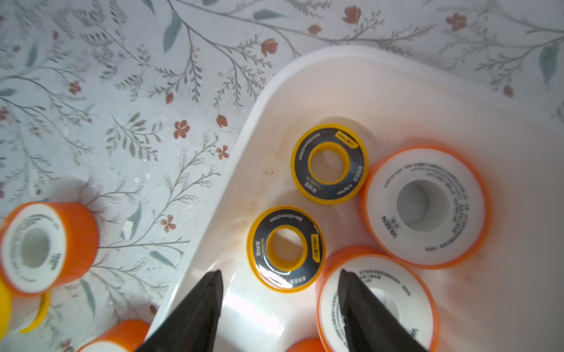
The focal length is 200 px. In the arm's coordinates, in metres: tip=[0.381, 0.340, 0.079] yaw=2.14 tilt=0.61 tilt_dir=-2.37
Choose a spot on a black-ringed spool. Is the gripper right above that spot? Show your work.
Black-ringed spool: at (262, 253)
Where the gripper would land: (291, 251)
Offset right in the picture ~ -0.019 m
Offset up in the picture ~ 0.002 m
Picture right, in the arm's axes = (cos(yaw), sin(yaw)) = (cos(2.14), sin(2.14)) = (-0.539, 0.842)
Picture up, in the arm's axes = (-sin(yaw), cos(yaw)) = (-0.842, -0.539)
Move = offset right * picture right + offset up * picture up = -0.019 * (-0.539, 0.842) + 0.002 * (-0.842, -0.539) = (0.009, -0.017) m
Target = tip + move = (0.381, 0.340) + (0.009, -0.017) = (0.390, 0.323) m
Length of the move = sqrt(0.009**2 + (-0.017)**2) = 0.019 m
Lined up (within 0.02 m)? 0.019 < 0.02, so yes
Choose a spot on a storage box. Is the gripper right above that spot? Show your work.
Storage box: at (396, 79)
Where the gripper would land: (291, 251)
Offset right in the picture ~ 0.061 m
Offset up in the picture ~ 0.097 m
Picture right, in the arm's axes = (cos(yaw), sin(yaw)) = (cos(2.14), sin(2.14)) = (-0.539, 0.842)
Picture up, in the arm's axes = (-sin(yaw), cos(yaw)) = (-0.842, -0.539)
Move = offset right * picture right + offset up * picture up = 0.061 * (-0.539, 0.842) + 0.097 * (-0.842, -0.539) = (-0.115, -0.001) m
Target = tip + move = (0.381, 0.340) + (-0.115, -0.001) = (0.266, 0.339) m
Length of the move = sqrt((-0.115)**2 + (-0.001)**2) = 0.115 m
Lined up (within 0.02 m)? 0.115 >= 0.02, so no
